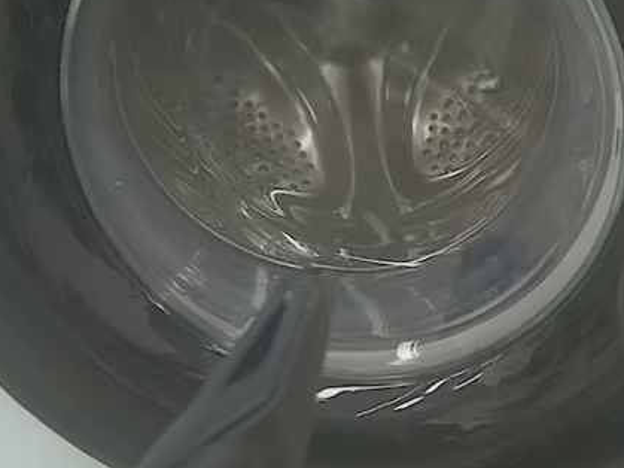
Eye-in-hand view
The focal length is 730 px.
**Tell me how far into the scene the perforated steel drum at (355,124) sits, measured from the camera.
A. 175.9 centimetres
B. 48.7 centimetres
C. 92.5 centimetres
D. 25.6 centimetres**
B.

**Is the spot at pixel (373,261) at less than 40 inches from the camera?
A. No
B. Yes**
B.

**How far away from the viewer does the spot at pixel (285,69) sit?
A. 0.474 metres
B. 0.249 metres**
A.

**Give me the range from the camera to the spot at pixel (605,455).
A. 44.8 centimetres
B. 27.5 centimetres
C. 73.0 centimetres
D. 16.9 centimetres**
A.

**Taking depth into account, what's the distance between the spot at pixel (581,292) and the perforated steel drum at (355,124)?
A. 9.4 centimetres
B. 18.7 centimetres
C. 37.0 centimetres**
B.

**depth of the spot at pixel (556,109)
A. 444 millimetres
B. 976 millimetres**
A.

